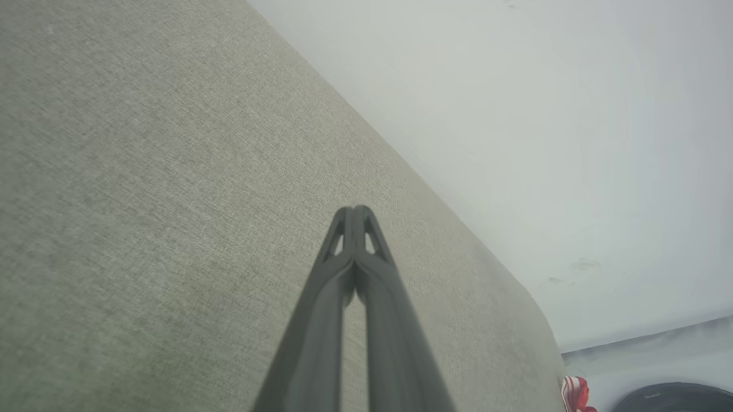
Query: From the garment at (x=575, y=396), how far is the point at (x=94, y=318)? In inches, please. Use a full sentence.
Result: The 3D distance between the garment at (x=575, y=396) and the point at (x=94, y=318) comes to 25.5 inches.
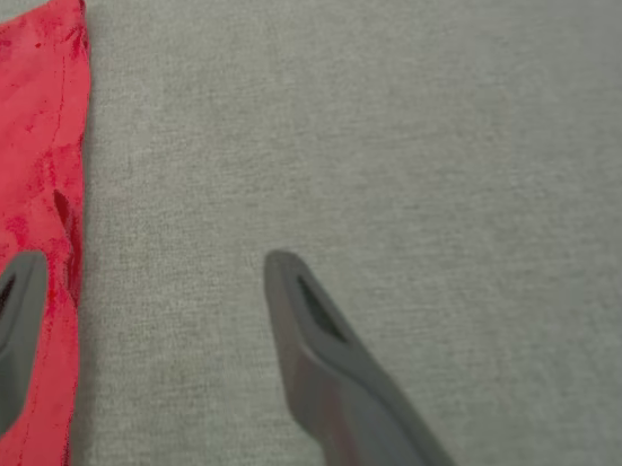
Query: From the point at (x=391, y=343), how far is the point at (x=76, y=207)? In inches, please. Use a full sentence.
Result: The 3D distance between the point at (x=391, y=343) and the point at (x=76, y=207) comes to 4.7 inches.
